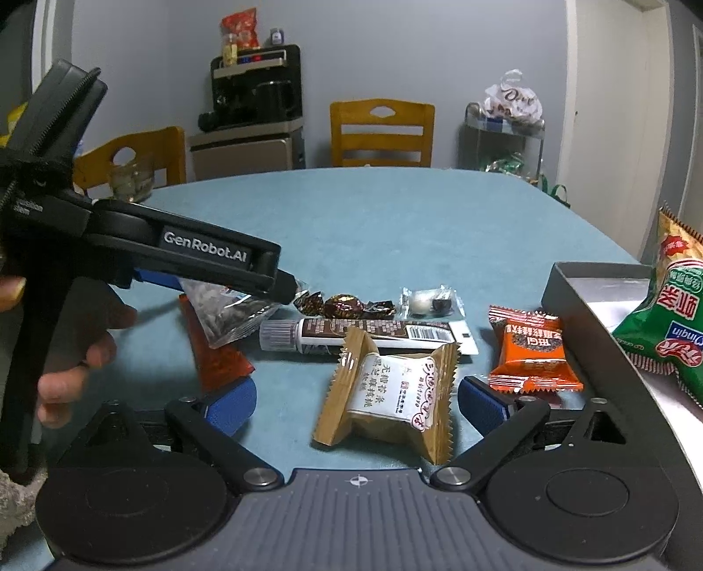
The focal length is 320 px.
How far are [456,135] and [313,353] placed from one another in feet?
5.069

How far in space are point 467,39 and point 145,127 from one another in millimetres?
1684

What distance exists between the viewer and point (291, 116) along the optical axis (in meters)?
1.271

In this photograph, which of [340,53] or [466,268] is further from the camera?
[340,53]

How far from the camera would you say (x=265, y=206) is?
1.564 ft

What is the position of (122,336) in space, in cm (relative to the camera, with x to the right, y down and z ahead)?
(-20.2, 3.3, 22.3)

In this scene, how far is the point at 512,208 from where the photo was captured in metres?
0.484

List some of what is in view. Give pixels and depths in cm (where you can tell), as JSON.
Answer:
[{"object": "blue table", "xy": [396, 220], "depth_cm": 42.1}, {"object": "green bag", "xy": [668, 325]}, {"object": "tan snack packet", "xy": [387, 395], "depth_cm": 14.4}]

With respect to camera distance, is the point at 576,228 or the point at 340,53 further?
the point at 340,53

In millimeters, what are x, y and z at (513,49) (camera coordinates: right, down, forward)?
(756, -1223, 1125)

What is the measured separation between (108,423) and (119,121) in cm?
191.8

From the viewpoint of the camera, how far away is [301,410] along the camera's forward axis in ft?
0.577

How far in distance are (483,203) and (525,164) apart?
1154 mm

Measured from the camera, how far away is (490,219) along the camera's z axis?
43.6 centimetres

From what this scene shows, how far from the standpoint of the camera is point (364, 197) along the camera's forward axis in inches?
19.87

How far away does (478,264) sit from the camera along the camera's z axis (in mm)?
327

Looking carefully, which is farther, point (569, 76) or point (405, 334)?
point (569, 76)

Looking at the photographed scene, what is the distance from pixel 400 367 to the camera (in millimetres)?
150
